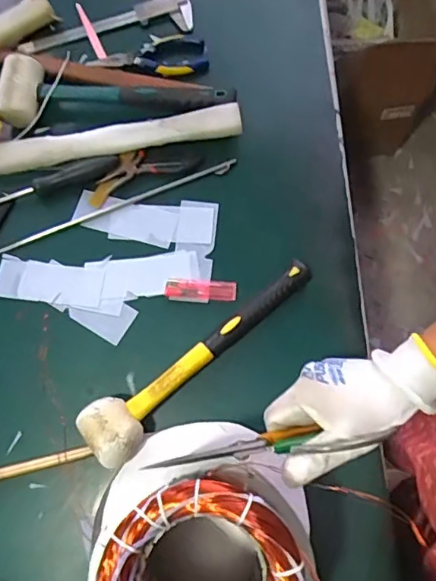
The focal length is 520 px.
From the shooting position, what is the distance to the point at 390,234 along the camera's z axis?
141.7cm

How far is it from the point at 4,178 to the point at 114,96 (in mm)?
165

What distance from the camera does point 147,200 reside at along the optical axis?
0.61 m

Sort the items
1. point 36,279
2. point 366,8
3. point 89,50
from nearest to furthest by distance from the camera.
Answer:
point 36,279
point 89,50
point 366,8

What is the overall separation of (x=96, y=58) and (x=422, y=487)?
62.4 cm

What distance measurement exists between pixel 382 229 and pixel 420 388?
1.11 metres

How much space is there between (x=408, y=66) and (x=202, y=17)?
63.3 cm

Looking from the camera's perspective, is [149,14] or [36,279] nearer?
[36,279]

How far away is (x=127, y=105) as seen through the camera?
2.037 feet

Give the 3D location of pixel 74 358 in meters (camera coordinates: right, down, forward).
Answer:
(-0.155, 0.073, 0.567)

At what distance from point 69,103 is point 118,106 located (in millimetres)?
63

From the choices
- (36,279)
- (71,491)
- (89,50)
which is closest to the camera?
(71,491)

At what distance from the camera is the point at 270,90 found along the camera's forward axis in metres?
0.67

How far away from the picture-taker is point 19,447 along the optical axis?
1.782 feet

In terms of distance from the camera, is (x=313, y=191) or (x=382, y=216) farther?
(x=382, y=216)

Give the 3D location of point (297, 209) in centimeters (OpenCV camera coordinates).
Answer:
(9.4, -9.6, 60.8)

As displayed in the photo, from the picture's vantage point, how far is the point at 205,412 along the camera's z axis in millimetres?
538

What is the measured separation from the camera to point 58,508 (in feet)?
1.74

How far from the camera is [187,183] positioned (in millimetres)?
616

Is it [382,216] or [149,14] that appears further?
[382,216]

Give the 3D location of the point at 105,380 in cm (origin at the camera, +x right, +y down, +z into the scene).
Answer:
(-11.9, 9.5, 55.7)

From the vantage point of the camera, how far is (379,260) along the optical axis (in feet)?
4.57

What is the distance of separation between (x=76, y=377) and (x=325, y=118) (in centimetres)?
43.8
